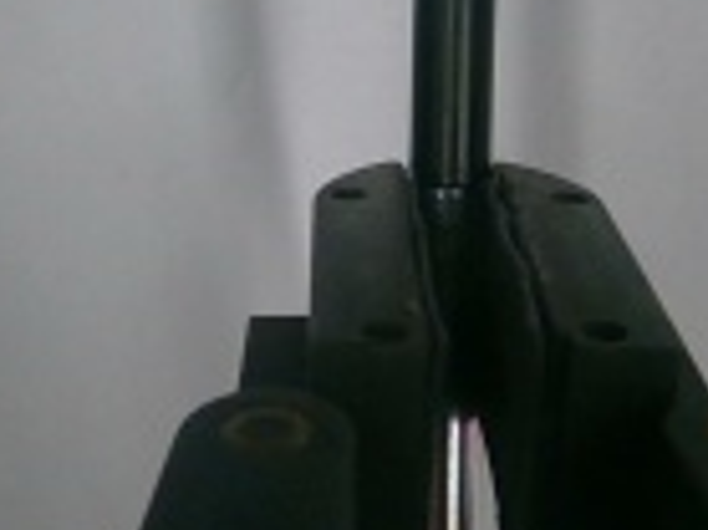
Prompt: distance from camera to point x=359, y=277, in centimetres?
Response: 8.6 cm

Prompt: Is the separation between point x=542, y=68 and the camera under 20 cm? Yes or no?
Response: yes

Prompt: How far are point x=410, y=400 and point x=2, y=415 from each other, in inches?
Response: 3.7 in

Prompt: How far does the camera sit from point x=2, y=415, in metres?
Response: 0.155 m

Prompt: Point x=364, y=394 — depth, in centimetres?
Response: 7.7 cm

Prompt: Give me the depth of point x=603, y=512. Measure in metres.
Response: 0.079 m

